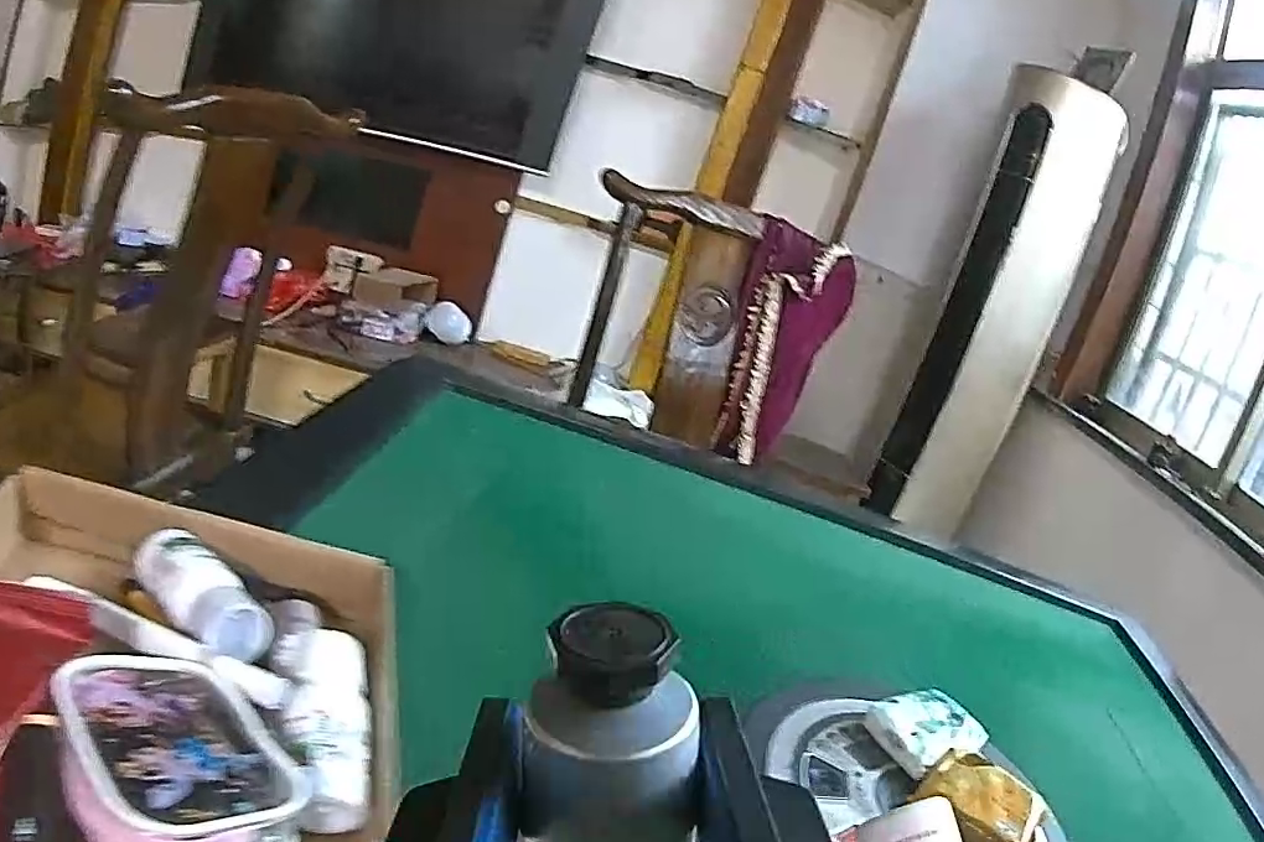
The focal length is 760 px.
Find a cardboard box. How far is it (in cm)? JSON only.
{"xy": [68, 523], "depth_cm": 31.1}
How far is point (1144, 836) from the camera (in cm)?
41.0
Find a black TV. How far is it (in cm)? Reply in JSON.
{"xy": [455, 31], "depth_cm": 179.8}
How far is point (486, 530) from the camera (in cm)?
51.1
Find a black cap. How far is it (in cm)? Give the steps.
Pixel: (612, 651)
Endpoints: (555, 663), (678, 642)
Apparent size = √((678 - 555)² + (663 - 642)²) = 125 px
Actual size ≈ 1.7 cm
Distance = focal length × actual size / apparent size = 760 × 1.7 / 125 = 10.3 cm
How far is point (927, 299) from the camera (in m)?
2.177
